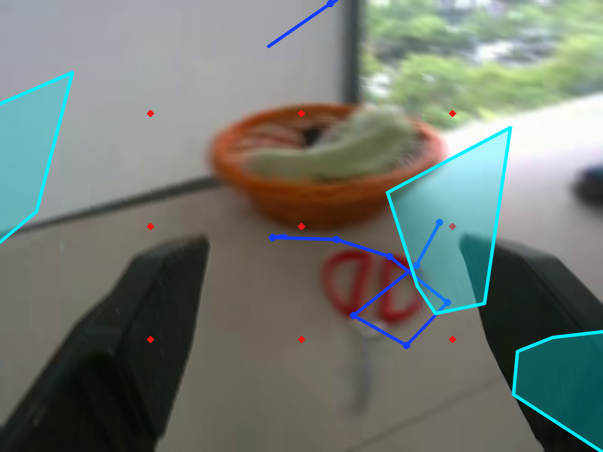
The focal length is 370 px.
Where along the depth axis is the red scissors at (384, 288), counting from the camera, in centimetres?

33.4 centimeters

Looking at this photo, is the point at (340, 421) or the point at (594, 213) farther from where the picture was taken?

the point at (594, 213)

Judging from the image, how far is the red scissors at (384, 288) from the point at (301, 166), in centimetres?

16.0 centimeters

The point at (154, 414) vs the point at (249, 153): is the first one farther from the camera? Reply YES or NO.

NO

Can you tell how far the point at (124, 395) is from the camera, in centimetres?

6.0 centimeters

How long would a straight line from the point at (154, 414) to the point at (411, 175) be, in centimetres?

34.7 centimeters

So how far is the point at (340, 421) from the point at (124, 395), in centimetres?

21.3 centimeters

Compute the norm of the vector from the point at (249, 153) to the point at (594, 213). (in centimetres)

39.4 centimeters

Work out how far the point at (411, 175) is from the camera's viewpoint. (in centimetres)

37.4 centimeters

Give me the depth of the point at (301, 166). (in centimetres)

40.6 centimeters

